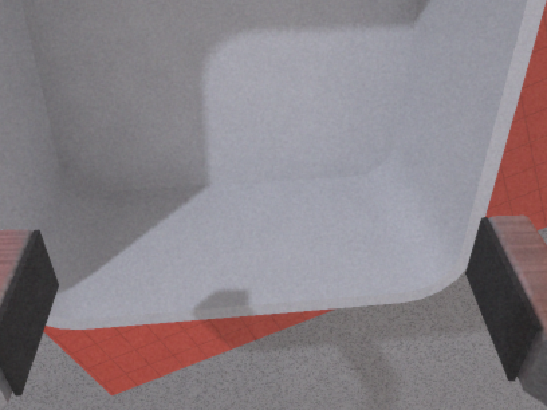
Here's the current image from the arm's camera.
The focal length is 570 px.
Input: depth of the bin @ (224, 54)
Use cm. Roughly is fine. Write numbers in words.
Output: twenty-two centimetres
Input: Can you estimate how far the bin @ (224, 54) is from the spot at pixel (66, 144)? Use cm. Roughly is fine. Write numbers in words.
Output: eight centimetres
Input: What's the camera's distance to the spot at pixel (113, 98)? Use cm. Roughly is fine. Write numbers in words.
Output: twenty-two centimetres
Input: Is the spot at pixel (384, 324) less than 19 centimetres away from where the picture was taken?
Output: no
